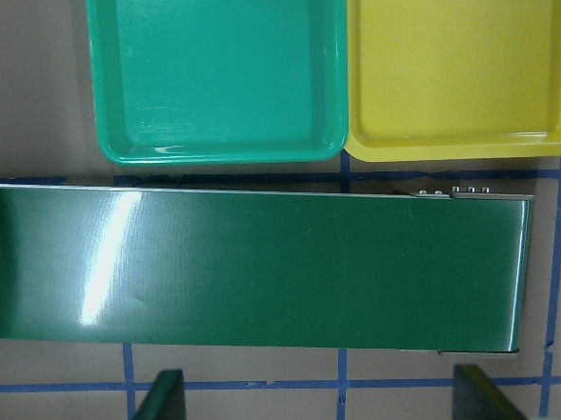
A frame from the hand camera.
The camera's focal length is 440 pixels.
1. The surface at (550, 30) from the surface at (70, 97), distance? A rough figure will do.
50cm.
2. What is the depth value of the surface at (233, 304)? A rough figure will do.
42cm.
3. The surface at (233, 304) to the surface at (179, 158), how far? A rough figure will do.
15cm.
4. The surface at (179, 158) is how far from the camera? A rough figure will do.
45cm.
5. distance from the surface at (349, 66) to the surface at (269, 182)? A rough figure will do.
14cm.
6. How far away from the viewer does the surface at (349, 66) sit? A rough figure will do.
44cm.
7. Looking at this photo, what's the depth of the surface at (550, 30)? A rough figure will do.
45cm.
